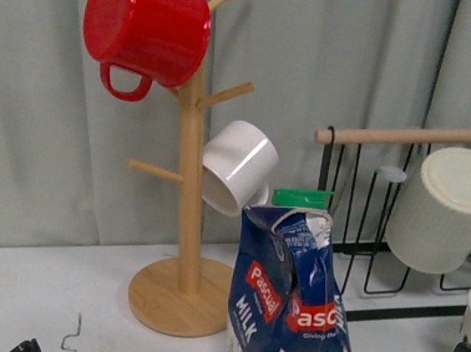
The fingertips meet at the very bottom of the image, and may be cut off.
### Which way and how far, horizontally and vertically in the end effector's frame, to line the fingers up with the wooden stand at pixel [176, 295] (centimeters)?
2.4 cm left, 23.3 cm down

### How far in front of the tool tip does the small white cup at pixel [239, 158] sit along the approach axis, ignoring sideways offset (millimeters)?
354 mm

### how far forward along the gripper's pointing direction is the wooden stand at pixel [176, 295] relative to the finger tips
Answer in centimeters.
33.6 cm

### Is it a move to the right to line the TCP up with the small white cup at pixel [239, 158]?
yes

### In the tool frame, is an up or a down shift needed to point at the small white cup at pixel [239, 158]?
down

